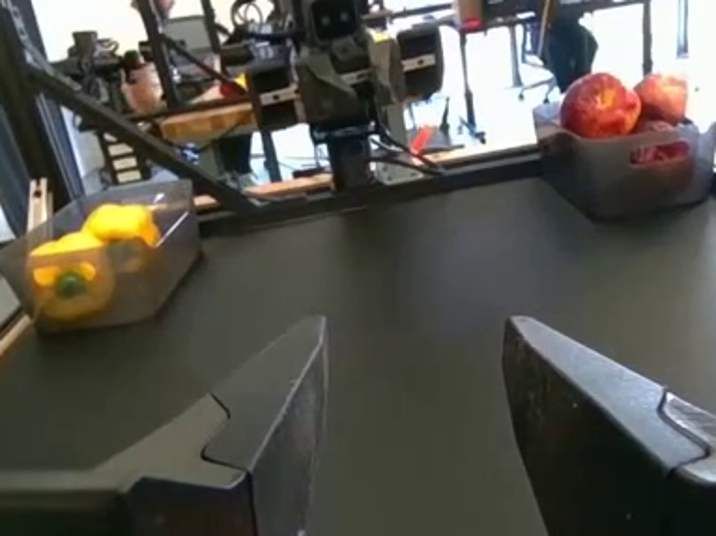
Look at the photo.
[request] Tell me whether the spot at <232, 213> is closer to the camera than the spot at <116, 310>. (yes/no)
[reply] no
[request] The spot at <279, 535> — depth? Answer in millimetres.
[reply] Looks like 74 millimeters.
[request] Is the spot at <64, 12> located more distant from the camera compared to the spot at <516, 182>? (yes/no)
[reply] yes
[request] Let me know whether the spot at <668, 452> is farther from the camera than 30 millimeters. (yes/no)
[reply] yes
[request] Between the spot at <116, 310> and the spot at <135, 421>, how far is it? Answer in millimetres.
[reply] Close to 182 millimeters.
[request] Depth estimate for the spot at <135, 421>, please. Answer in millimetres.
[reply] The depth is 429 millimeters.
